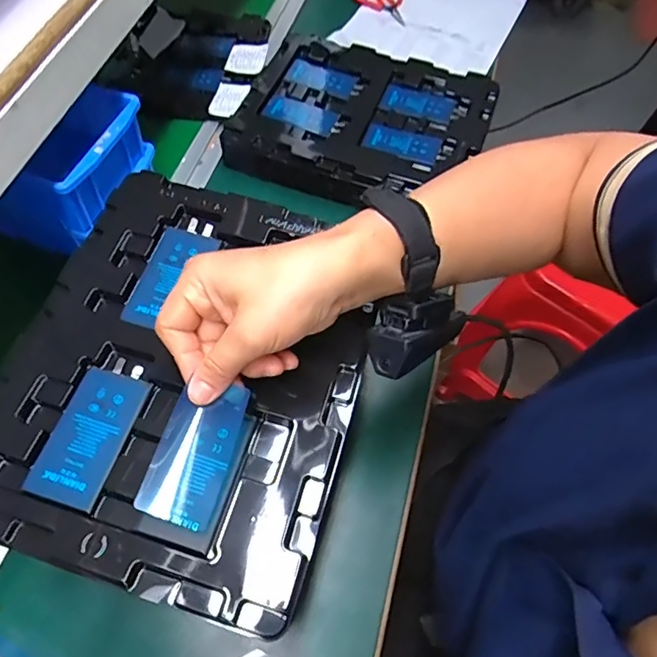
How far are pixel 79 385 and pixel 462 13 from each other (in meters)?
0.755

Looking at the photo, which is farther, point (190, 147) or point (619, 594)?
point (190, 147)

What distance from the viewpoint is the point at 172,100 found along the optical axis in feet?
2.144

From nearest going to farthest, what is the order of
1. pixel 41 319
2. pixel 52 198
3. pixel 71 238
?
pixel 41 319 < pixel 52 198 < pixel 71 238

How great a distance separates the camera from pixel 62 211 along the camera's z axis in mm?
452

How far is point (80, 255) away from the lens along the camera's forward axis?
0.358 meters

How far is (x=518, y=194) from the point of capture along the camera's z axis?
0.342m

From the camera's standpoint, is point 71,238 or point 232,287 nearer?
point 232,287

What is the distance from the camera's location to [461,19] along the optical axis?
0.766 meters

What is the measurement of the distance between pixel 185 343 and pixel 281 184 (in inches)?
13.89

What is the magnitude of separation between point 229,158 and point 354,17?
1.245 feet

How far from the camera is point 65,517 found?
274 millimetres

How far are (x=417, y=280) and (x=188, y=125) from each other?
1.487 ft

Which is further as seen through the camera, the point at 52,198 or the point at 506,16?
the point at 506,16

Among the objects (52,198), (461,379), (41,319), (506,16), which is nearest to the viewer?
(41,319)

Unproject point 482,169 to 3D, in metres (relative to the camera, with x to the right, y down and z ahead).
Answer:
(0.098, -0.102, 0.341)

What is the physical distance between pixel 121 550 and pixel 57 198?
0.315 m

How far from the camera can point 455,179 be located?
343 mm

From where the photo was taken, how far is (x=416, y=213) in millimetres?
312

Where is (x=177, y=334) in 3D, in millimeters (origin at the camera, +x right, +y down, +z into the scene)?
(-88, 4, 294)

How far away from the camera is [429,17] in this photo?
77.0cm

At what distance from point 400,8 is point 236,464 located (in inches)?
30.04

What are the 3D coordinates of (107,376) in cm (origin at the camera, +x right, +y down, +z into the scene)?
(-14.3, 3.1, 32.4)
